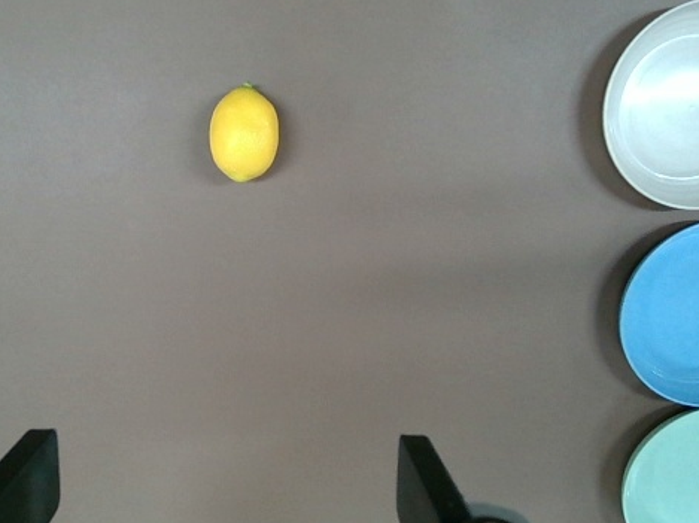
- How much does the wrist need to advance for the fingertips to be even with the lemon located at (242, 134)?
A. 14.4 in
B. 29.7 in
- A.
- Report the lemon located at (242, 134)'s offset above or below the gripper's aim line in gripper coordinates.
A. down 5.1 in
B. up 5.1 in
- B.
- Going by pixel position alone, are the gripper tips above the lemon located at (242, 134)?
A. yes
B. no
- B.
